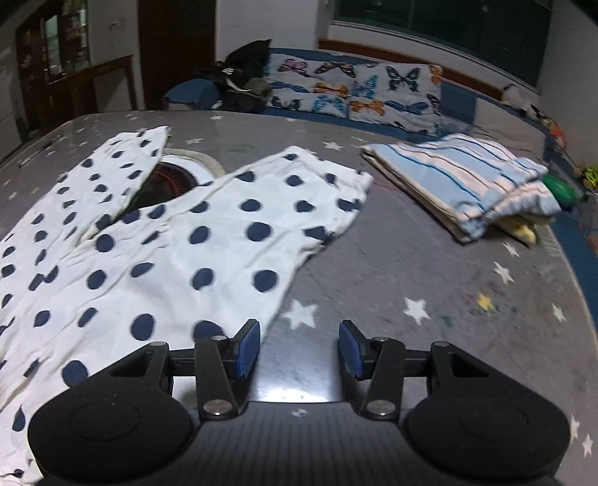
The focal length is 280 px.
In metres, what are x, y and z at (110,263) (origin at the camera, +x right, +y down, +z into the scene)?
(-0.158, 0.002, 0.197)

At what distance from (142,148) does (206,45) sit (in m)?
2.001

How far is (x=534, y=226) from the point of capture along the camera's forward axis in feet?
0.831

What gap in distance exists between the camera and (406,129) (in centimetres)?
140.7

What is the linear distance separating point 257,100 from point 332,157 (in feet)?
4.154

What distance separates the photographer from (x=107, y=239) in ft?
0.688

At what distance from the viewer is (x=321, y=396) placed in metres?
0.145

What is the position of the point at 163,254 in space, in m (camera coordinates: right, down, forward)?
(-0.109, -0.005, 0.207)

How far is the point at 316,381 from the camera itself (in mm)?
151

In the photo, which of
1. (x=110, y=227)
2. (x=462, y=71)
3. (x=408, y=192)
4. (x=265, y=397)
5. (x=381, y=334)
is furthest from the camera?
(x=462, y=71)

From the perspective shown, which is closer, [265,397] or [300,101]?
[265,397]

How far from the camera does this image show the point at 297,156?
313 mm

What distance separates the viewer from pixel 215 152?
0.340m

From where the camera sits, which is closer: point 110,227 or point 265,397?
point 265,397

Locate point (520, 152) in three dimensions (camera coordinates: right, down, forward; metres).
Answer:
(1.380, -0.668, 1.222)

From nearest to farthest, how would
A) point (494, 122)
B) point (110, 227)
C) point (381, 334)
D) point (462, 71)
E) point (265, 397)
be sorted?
point (265, 397), point (381, 334), point (110, 227), point (494, 122), point (462, 71)

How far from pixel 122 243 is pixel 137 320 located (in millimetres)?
87

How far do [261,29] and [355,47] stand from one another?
27.61 inches

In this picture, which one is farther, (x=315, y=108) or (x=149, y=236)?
(x=315, y=108)

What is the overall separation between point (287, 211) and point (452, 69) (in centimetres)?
237.2

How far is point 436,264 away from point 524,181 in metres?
0.164

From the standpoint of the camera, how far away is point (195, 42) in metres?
1.563

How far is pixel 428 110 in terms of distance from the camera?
4.480 ft
